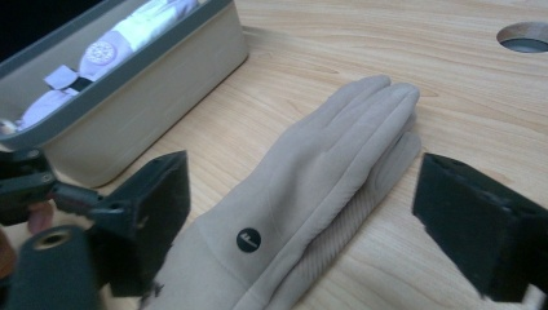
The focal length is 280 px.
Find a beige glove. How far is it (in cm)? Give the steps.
Pixel: (304, 199)
Edge pixels: (253, 172), (335, 256)
Size in pixels = √((335 - 253)² + (256 - 172)²) = 117 px
True size ≈ 7.9 cm
Distance = focal length · true size / size in pixels = 280 · 7.9 / 117 = 18.9 cm
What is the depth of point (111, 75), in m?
0.234
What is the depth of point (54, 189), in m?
0.181
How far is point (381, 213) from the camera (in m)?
0.193
